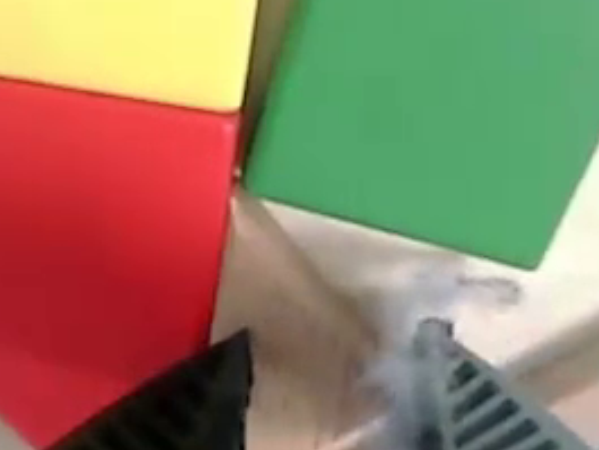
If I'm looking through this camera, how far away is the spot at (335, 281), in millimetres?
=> Estimated at 124 mm.
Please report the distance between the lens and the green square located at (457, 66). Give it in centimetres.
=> 10.3 cm, roughly.
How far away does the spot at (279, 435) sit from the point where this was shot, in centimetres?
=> It's about 13.5 cm away.
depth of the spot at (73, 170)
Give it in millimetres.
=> Maybe 109 mm.
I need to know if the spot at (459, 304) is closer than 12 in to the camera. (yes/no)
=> yes
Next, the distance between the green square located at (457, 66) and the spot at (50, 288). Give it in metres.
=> Roughly 0.052 m in a straight line.
